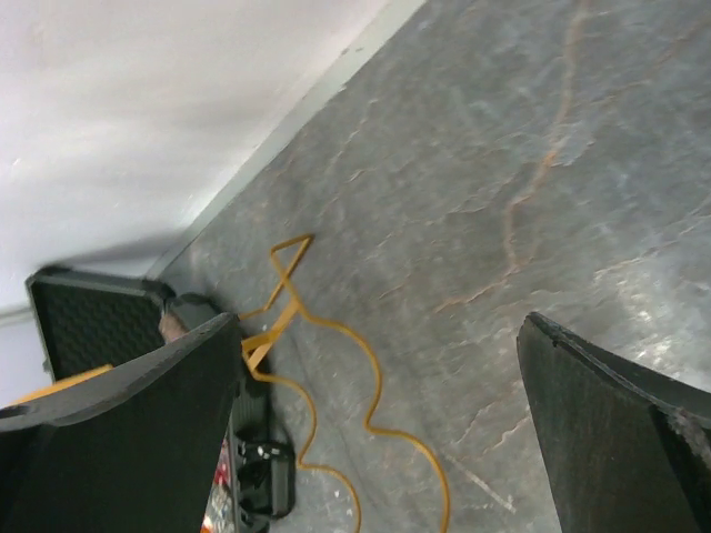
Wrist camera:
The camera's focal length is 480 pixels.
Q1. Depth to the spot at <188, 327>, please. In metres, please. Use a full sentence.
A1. The spot at <188, 327> sits 0.63 metres from the camera.

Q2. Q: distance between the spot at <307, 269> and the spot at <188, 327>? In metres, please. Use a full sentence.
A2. The vector from the spot at <307, 269> to the spot at <188, 327> has a length of 0.25 metres.

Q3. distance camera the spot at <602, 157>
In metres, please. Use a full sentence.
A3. Measured from the camera, the spot at <602, 157> is 0.23 metres away.

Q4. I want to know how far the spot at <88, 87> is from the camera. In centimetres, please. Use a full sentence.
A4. The camera sees the spot at <88, 87> at a depth of 33 centimetres.

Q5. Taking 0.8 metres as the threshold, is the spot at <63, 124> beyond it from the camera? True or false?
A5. false

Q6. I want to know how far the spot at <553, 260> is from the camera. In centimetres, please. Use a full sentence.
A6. From where the picture was taken, the spot at <553, 260> is about 26 centimetres away.

